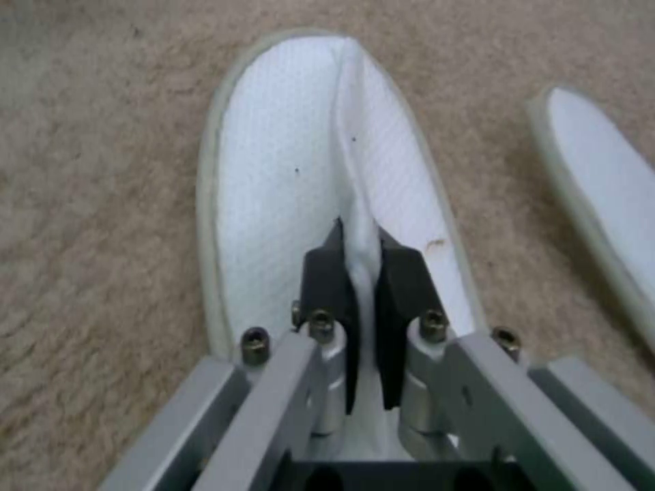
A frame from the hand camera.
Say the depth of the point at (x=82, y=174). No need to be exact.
15 centimetres.
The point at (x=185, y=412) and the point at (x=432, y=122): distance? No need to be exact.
19 centimetres.
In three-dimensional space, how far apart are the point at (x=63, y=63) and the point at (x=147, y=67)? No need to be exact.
4 centimetres.
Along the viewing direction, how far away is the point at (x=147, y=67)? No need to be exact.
18 centimetres.
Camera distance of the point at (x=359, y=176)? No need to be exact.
14 centimetres.
